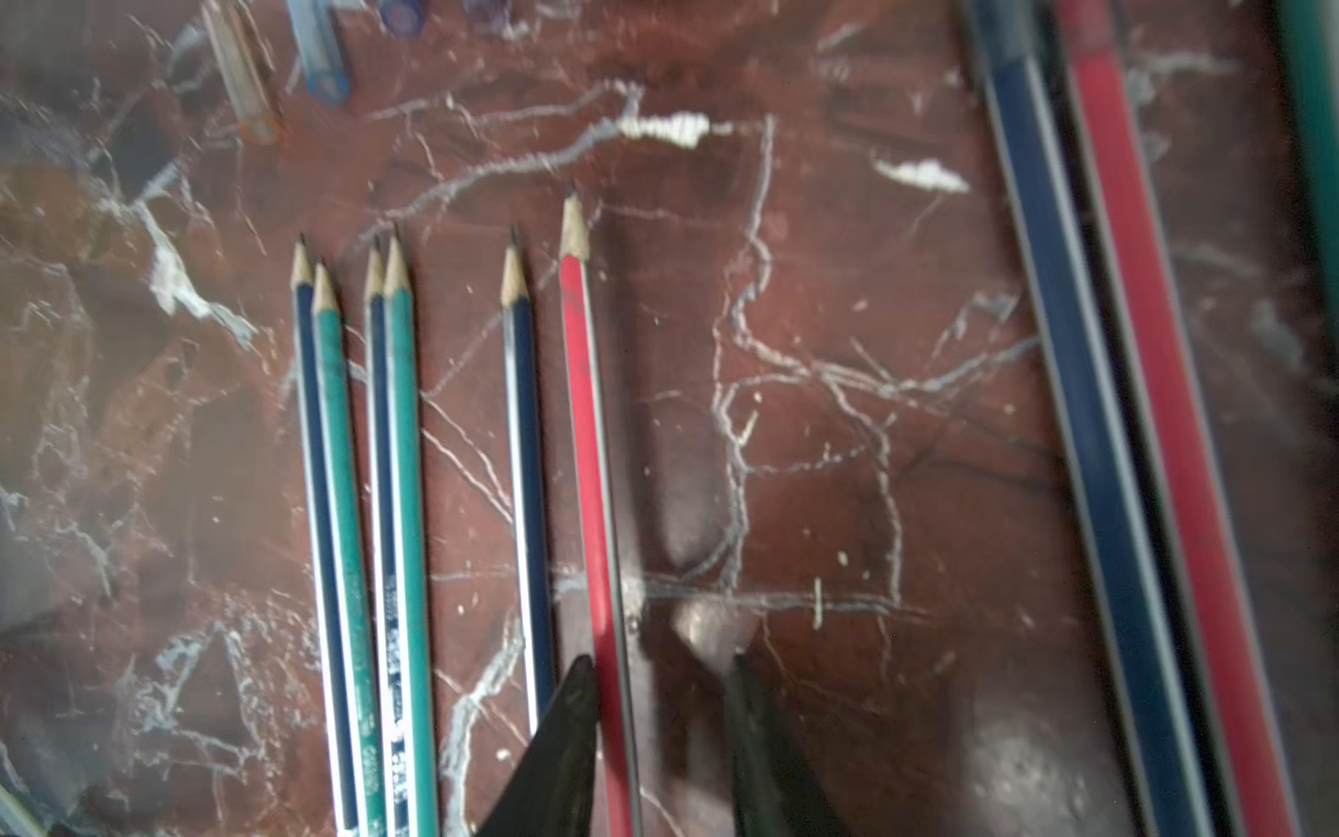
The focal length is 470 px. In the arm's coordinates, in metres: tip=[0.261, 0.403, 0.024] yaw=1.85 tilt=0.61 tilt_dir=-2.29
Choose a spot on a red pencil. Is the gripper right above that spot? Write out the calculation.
Red pencil: at (1197, 527)
Where the gripper would land: (678, 657)
Offset right in the picture: about 0.086 m
Offset up in the picture: about 0.034 m
Picture right, in the arm's axes = (cos(yaw), sin(yaw)) = (cos(1.85), sin(1.85)) = (-0.276, 0.961)
Picture up, in the arm's axes = (-sin(yaw), cos(yaw)) = (-0.961, -0.276)
Move = offset right * picture right + offset up * picture up = 0.086 * (-0.276, 0.961) + 0.034 * (-0.961, -0.276) = (-0.056, 0.073) m
New position = tip + move = (0.261, 0.403) + (-0.056, 0.073) = (0.205, 0.476) m
Length of the move = sqrt((-0.056)^2 + 0.073^2) = 0.092 m
Lined up (within 0.02 m)? 0.092 >= 0.02, so no
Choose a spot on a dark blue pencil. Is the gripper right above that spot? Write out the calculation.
Dark blue pencil: at (1039, 141)
Where the gripper would land: (678, 657)
Offset right in the picture: about 0.066 m
Offset up in the picture: about 0.091 m
Picture right, in the arm's axes = (cos(yaw), sin(yaw)) = (cos(1.85), sin(1.85)) = (-0.276, 0.961)
Picture up, in the arm's axes = (-sin(yaw), cos(yaw)) = (-0.961, -0.276)
Move = offset right * picture right + offset up * picture up = 0.066 * (-0.276, 0.961) + 0.091 * (-0.961, -0.276) = (-0.106, 0.038) m
New position = tip + move = (0.261, 0.403) + (-0.106, 0.038) = (0.155, 0.441) m
Length of the move = sqrt((-0.106)^2 + 0.038^2) = 0.113 m
Lined up (within 0.02 m)? 0.113 >= 0.02, so no
